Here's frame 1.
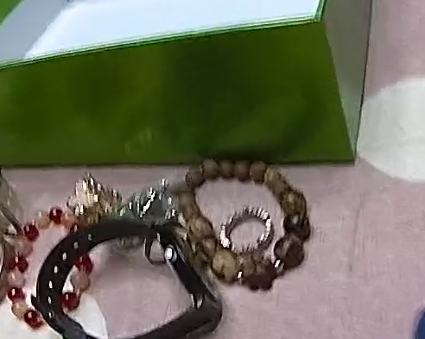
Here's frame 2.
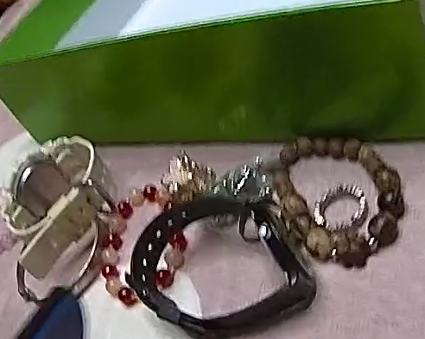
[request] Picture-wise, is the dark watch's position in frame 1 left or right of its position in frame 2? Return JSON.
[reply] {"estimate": "left"}
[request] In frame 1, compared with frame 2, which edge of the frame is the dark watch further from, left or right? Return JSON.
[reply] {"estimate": "right"}
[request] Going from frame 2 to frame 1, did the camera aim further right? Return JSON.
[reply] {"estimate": "yes"}
